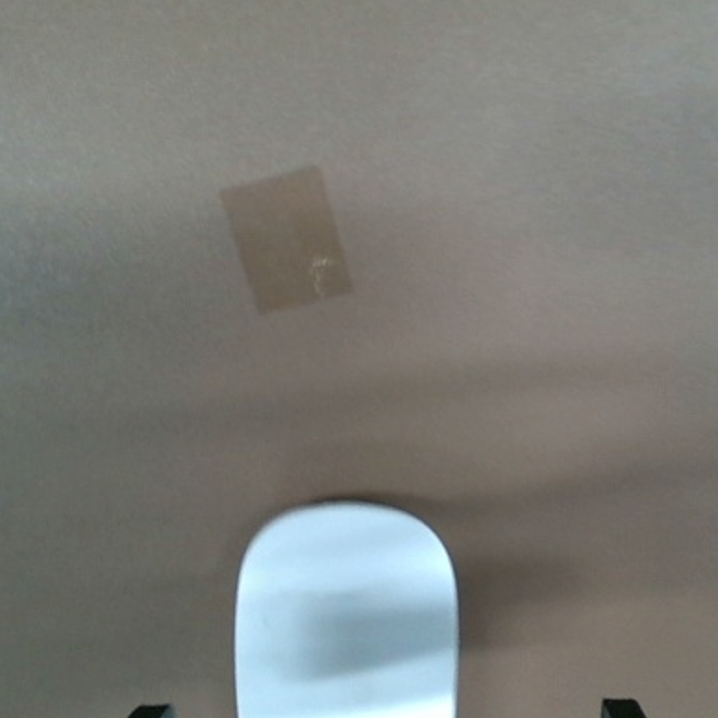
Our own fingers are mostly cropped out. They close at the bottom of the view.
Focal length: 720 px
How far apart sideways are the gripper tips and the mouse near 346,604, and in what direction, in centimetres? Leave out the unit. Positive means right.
-1.3
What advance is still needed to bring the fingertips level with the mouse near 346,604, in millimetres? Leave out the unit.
26
